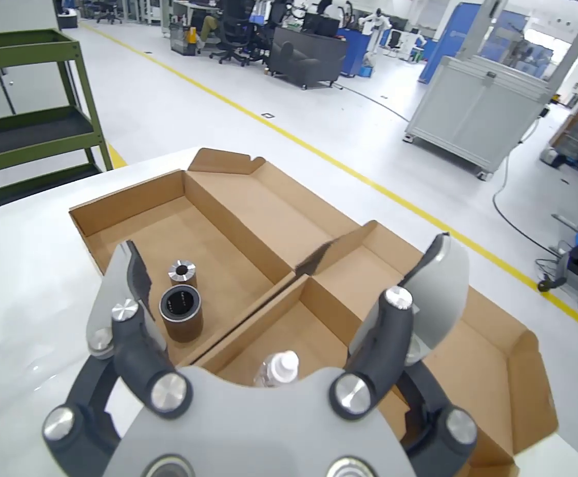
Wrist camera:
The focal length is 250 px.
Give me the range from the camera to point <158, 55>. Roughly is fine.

about 309 centimetres

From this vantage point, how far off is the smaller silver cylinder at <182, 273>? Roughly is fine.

about 36 centimetres

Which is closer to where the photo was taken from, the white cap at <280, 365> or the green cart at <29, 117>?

the white cap

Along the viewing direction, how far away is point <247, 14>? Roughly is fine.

about 325 centimetres

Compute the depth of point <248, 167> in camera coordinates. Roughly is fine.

about 61 centimetres

